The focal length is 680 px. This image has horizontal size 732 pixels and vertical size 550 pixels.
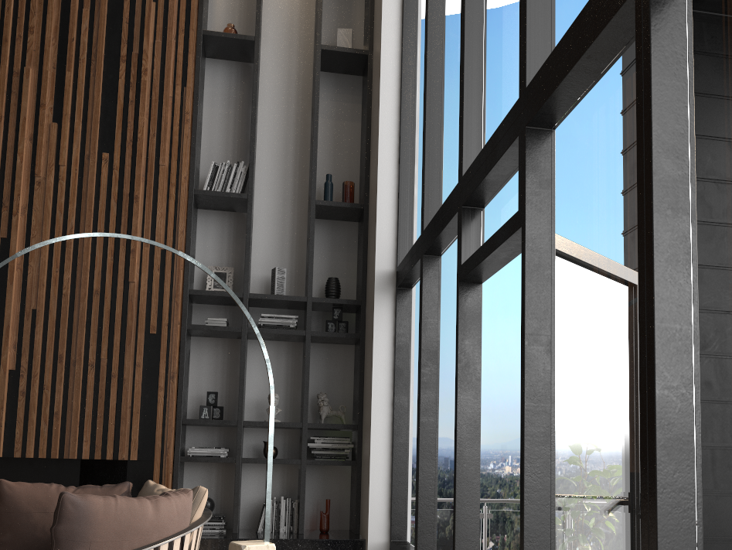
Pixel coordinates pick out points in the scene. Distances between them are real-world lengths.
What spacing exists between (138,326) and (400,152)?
2.41 m

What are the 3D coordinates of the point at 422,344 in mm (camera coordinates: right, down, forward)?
(355, 435, 4236)

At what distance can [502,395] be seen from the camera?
80.6 ft

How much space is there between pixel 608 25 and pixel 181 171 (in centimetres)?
398

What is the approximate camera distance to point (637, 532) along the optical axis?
181 cm

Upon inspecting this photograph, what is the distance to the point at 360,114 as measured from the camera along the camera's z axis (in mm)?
6405

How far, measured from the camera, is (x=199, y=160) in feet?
19.8

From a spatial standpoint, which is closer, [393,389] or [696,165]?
[696,165]

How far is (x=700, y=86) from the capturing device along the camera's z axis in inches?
71.4

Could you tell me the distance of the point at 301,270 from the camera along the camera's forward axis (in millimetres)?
5951

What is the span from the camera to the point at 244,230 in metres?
5.96

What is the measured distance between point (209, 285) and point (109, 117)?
4.75 ft

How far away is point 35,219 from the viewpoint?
5228mm

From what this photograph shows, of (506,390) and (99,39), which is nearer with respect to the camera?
(99,39)

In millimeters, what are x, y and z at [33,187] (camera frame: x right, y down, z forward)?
(-2490, -636, 5301)

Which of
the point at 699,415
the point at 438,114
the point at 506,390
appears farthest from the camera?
the point at 506,390

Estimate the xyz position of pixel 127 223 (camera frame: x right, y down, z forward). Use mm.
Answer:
(-1815, -380, 5319)

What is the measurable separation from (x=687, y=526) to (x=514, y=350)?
23.8 metres

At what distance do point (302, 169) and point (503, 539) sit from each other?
12.0ft

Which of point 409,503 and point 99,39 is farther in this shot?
point 99,39

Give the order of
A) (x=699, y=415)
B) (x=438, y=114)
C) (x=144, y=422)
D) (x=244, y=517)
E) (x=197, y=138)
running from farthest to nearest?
1. (x=197, y=138)
2. (x=244, y=517)
3. (x=144, y=422)
4. (x=438, y=114)
5. (x=699, y=415)

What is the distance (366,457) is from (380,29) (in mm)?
3408

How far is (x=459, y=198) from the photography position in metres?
3.63
